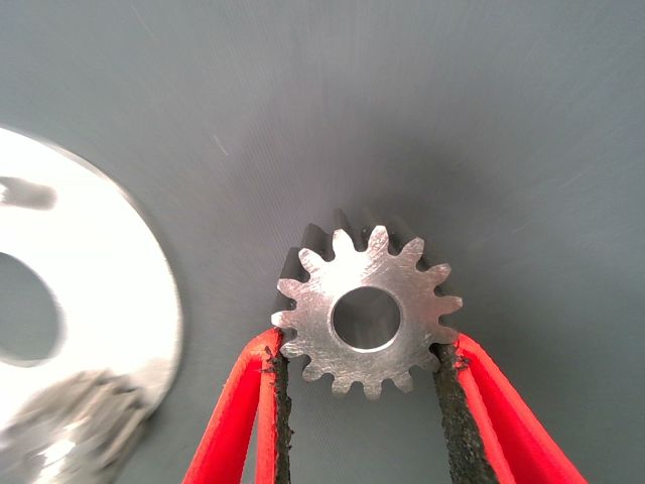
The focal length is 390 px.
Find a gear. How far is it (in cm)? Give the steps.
Pixel: (375, 267)
Endpoints: (355, 381), (380, 225)
Size in the image = √((380 − 355)² + (381 − 225)²) = 158 px
True size ≈ 3.5 cm
Distance = focal length × true size / size in the image = 390 × 3.5 / 158 = 8.6 cm
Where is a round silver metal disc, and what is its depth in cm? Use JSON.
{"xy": [71, 224], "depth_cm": 14.1}
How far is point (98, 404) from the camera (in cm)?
14.0
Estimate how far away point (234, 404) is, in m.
0.071
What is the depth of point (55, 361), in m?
0.158
